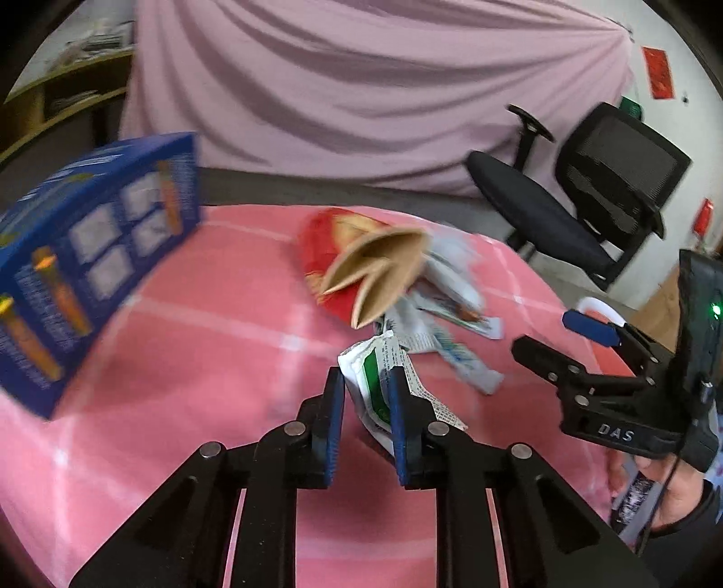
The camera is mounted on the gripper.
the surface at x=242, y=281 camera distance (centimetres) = 16.3
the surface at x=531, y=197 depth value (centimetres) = 55.1
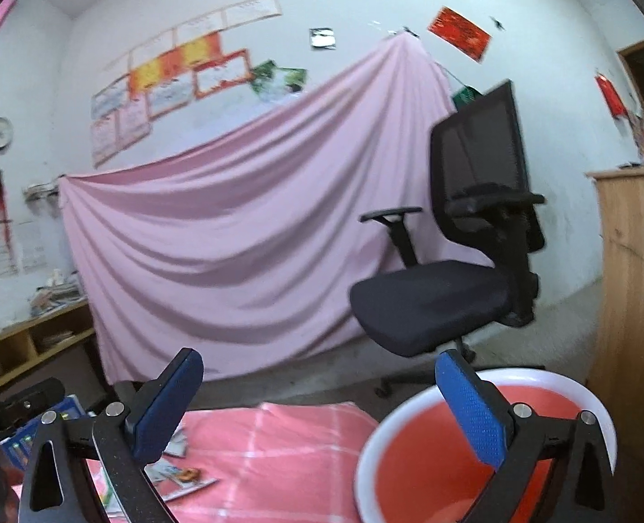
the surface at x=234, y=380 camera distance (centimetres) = 114.5
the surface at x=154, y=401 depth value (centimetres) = 6.6
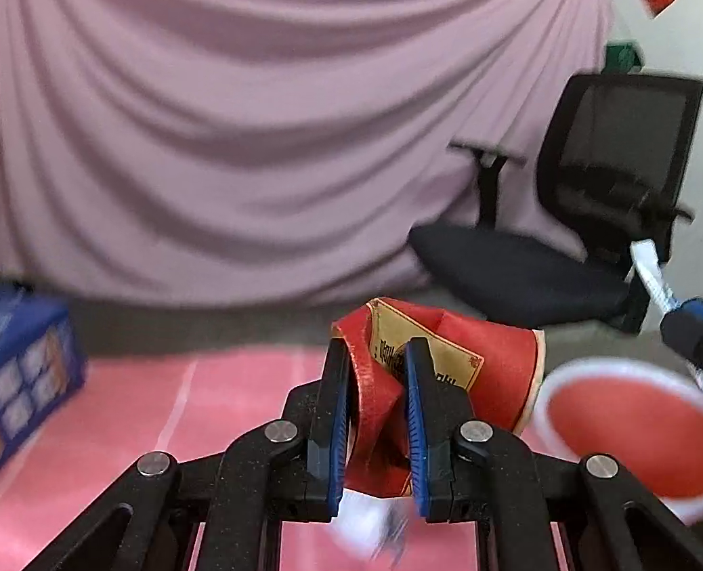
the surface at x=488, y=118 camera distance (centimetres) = 107.6
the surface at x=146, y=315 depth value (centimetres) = 116.4
